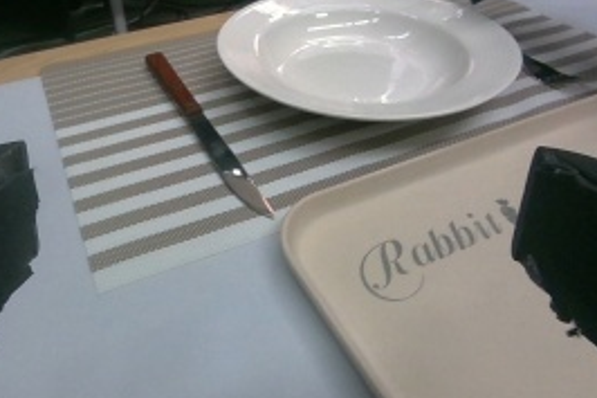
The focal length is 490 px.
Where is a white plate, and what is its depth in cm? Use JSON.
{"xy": [360, 52], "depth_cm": 40.0}
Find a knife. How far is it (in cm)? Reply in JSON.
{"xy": [227, 163], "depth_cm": 30.2}
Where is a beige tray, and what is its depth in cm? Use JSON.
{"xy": [452, 333], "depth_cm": 20.5}
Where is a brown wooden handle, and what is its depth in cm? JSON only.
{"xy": [160, 70], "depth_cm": 38.6}
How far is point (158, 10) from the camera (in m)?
2.098
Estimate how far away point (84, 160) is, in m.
0.314
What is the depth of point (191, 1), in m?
2.161
